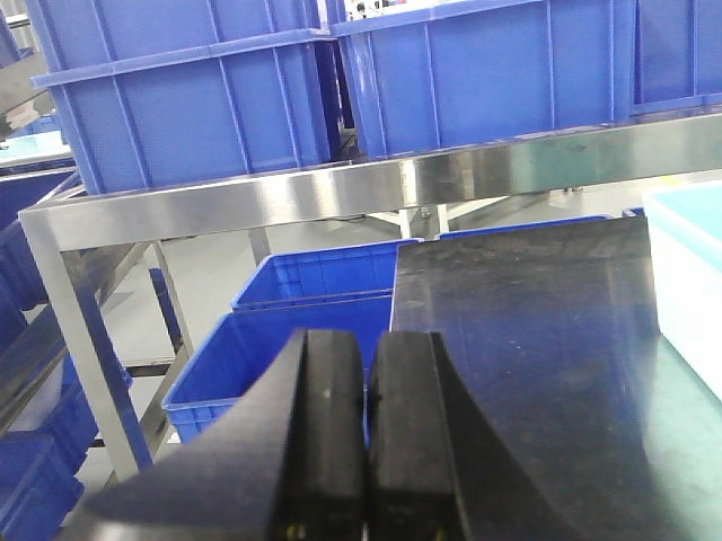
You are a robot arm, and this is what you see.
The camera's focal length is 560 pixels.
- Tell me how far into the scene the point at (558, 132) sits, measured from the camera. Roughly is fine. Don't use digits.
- Six hundred twenty millimetres
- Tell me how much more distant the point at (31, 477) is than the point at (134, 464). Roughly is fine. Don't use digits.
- Two hundred forty-eight millimetres
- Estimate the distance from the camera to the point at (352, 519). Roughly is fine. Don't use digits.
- Seventy-eight millimetres
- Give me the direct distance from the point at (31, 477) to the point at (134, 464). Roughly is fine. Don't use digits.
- Four hundred two millimetres
